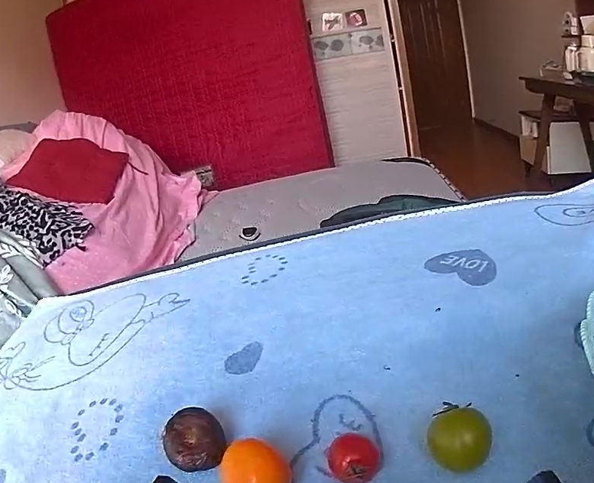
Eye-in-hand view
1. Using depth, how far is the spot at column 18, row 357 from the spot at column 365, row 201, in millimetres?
roughly 1445 millimetres
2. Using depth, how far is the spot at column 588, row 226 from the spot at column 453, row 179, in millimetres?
roughly 2914 millimetres
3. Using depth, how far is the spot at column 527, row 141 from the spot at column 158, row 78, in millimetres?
roughly 2482 millimetres
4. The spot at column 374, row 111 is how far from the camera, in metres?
roughly 3.35 metres
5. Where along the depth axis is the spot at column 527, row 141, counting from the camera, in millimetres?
roughly 2843 millimetres
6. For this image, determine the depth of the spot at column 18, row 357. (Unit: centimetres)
roughly 46 centimetres
